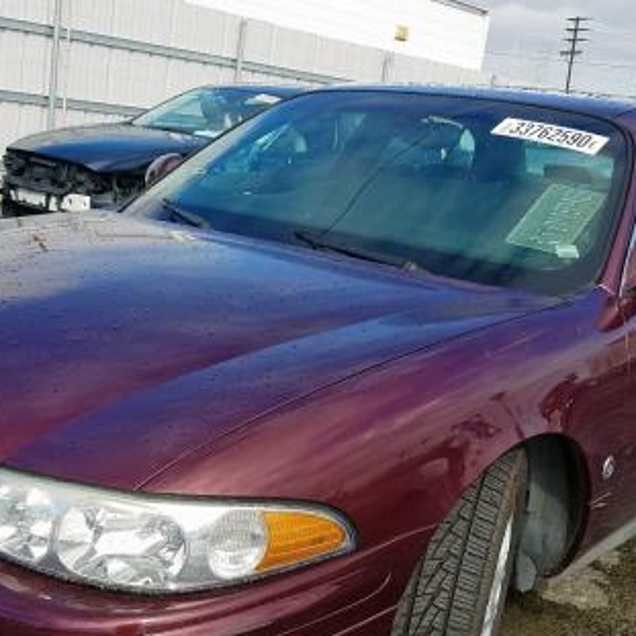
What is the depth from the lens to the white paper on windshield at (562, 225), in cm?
283.0
